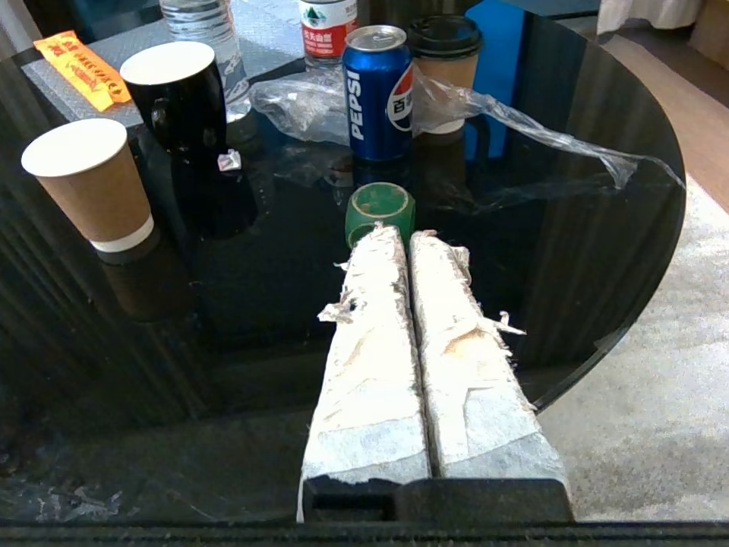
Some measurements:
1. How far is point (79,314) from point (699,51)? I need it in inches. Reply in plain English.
Just about 72.9 in.
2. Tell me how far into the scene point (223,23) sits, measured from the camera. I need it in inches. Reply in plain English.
It's roughly 20.1 in from the lens.
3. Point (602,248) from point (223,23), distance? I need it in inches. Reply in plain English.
Straight line: 17.1 in.
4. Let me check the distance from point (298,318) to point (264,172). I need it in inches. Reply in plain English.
My estimate is 7.8 in.
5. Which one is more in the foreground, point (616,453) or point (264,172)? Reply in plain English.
Point (264,172) is the nearer one.
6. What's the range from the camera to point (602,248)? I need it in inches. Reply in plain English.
Approximately 16.2 in.
